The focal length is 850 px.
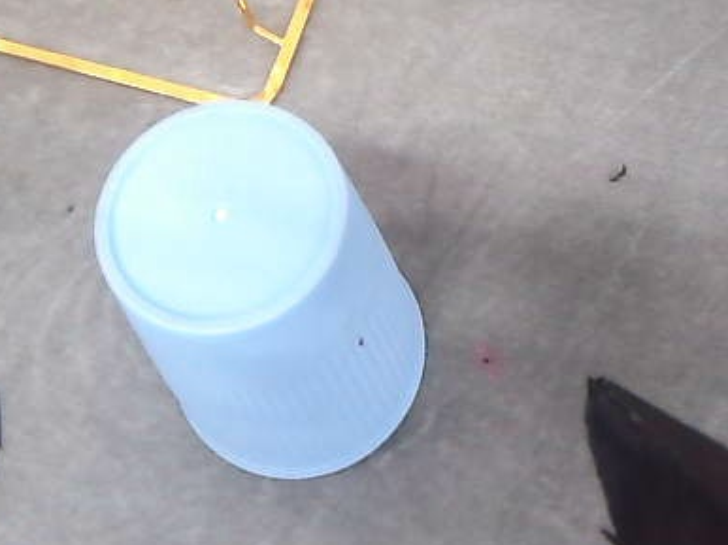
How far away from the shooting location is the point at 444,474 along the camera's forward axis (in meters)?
0.266

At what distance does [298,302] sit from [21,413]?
5.99 inches

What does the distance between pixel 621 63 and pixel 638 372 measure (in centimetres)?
11.2

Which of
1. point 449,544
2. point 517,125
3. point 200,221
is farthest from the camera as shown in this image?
point 517,125

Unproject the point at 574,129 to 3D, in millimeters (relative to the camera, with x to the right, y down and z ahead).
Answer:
(73, -50, 302)

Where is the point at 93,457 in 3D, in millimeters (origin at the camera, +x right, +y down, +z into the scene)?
(-87, 59, 274)

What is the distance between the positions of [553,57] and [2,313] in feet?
0.714

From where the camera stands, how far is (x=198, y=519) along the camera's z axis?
0.871 ft

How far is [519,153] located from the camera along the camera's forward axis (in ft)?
0.985

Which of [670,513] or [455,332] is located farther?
[455,332]

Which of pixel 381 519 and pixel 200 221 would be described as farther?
pixel 381 519

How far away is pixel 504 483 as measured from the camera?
0.863 feet

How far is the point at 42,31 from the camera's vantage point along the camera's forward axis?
33.6 centimetres

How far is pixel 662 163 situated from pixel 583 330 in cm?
6.6

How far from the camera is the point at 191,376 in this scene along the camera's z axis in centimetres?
19.8

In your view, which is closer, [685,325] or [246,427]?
[246,427]

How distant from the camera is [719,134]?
0.973ft

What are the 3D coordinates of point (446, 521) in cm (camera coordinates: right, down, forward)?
(2.4, 7.3, 26.1)

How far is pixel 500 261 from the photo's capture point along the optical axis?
0.943ft

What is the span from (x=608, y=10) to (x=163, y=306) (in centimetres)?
22.0

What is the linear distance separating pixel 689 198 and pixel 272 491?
16.4 cm

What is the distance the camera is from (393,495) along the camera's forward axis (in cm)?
26.4

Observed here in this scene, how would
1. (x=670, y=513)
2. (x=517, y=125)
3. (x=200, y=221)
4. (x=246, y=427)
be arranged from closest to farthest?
(x=670, y=513) → (x=200, y=221) → (x=246, y=427) → (x=517, y=125)
